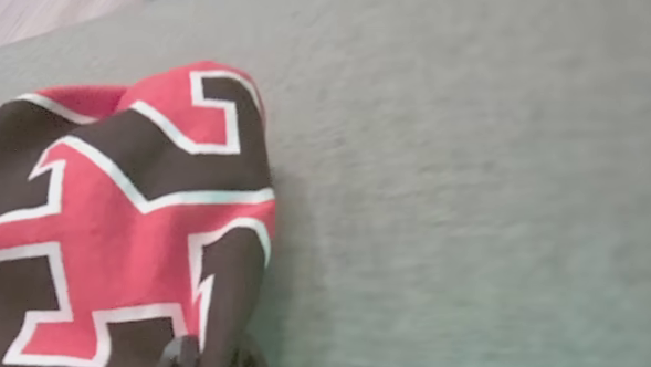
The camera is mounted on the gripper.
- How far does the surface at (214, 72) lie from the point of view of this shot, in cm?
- The surface at (214, 72) sits about 13.3 cm away.
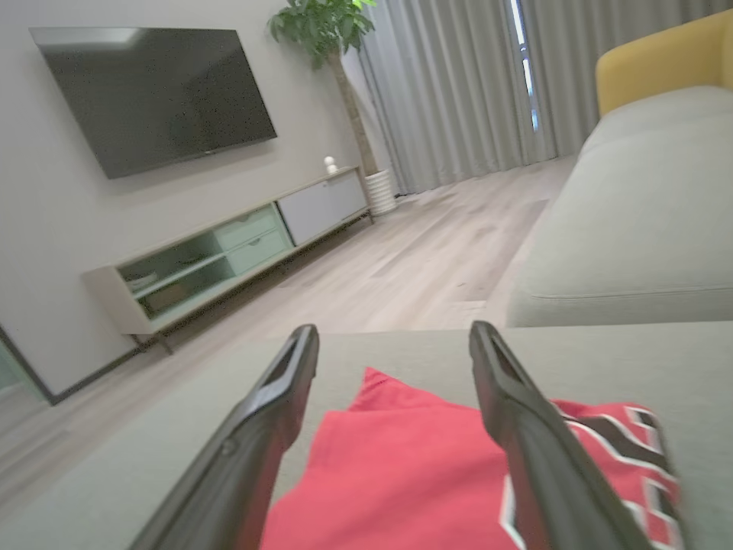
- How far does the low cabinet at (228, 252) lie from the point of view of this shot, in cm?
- The low cabinet at (228, 252) sits about 216.8 cm away.
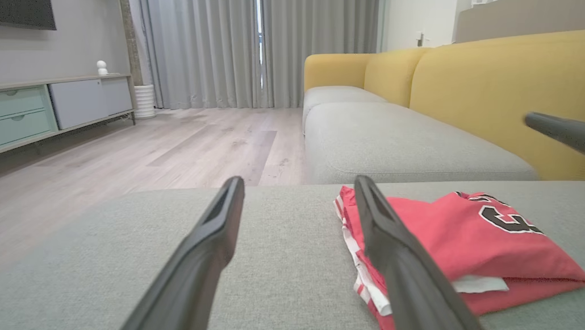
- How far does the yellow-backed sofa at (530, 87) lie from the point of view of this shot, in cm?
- The yellow-backed sofa at (530, 87) sits about 74.0 cm away.
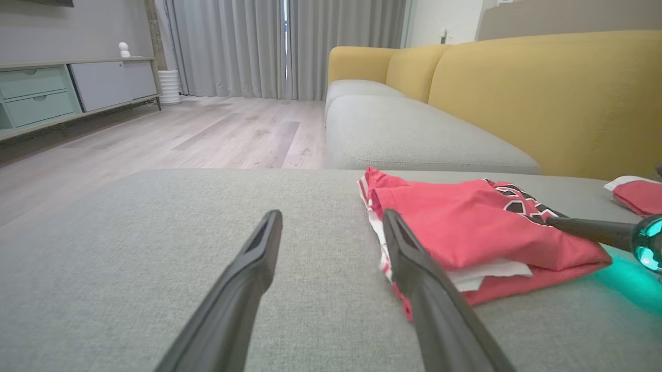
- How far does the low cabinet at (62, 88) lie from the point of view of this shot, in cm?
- The low cabinet at (62, 88) sits about 151.6 cm away.
